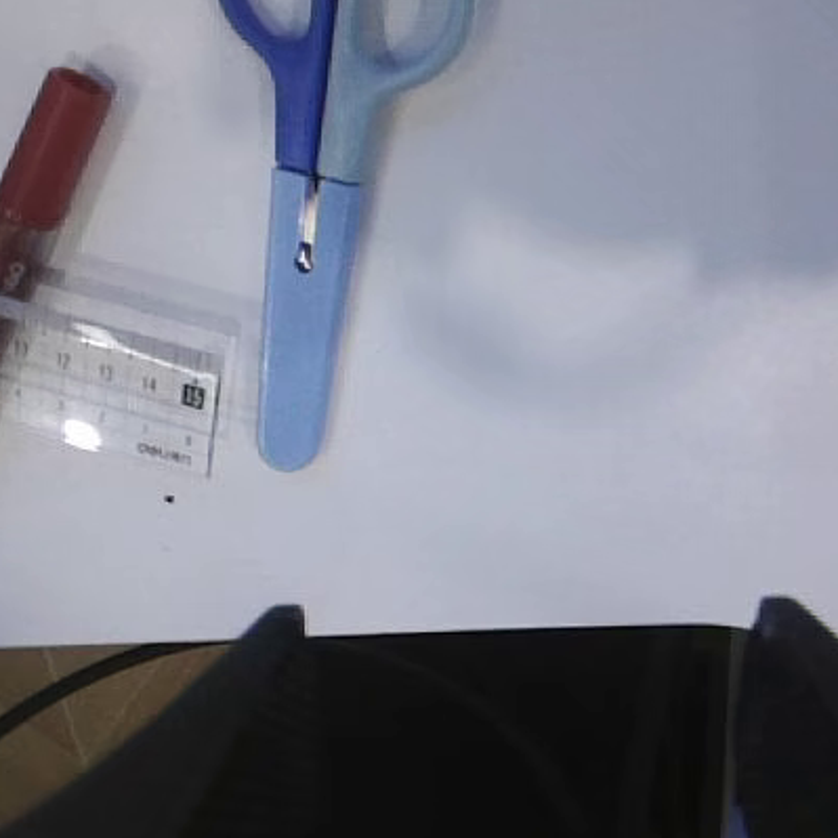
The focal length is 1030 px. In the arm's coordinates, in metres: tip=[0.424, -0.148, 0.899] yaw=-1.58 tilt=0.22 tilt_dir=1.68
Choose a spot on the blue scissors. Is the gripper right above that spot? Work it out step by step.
Blue scissors: at (332, 85)
Where the gripper would land: (624, 318)
Offset right in the image ≈ -0.059 m
Offset up in the image ≈ 0.044 m
Image right, in the arm's axes = (cos(yaw), sin(yaw)) = (cos(-1.58), sin(-1.58)) = (-0.009, -1.000)
Image up, in the arm's axes = (-sin(yaw), cos(yaw)) = (1.000, -0.009)
Move = offset right · image right + offset up · image up = -0.059 · (-0.009, -1.000) + 0.044 · (1.000, -0.009) = (0.045, 0.059) m
Goal = tip + move = (0.424, -0.148) + (0.045, 0.059) = (0.469, -0.089) m
Distance to move = √(0.045² + 0.059²) = 0.074 m
Lined up (within 0.02 m)? 0.074 ≥ 0.02, so no
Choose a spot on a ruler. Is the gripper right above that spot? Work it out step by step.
Ruler: at (103, 389)
Where the gripper would land: (624, 318)
Offset right in the image ≈ -0.116 m
Offset up in the image ≈ -0.022 m
Image right, in the arm's axes = (cos(yaw), sin(yaw)) = (cos(-1.58), sin(-1.58)) = (-0.009, -1.000)
Image up, in the arm's axes = (-sin(yaw), cos(yaw)) = (1.000, -0.009)
Move = offset right · image right + offset up · image up = -0.116 · (-0.009, -1.000) + (-0.022) · (1.000, -0.009) = (-0.021, 0.116) m
Goal = tip + move = (0.424, -0.148) + (-0.021, 0.116) = (0.403, -0.032) m
Distance to move = √((-0.021)² + 0.116²) = 0.118 m
Lined up (within 0.02 m)? 0.118 ≥ 0.02, so no
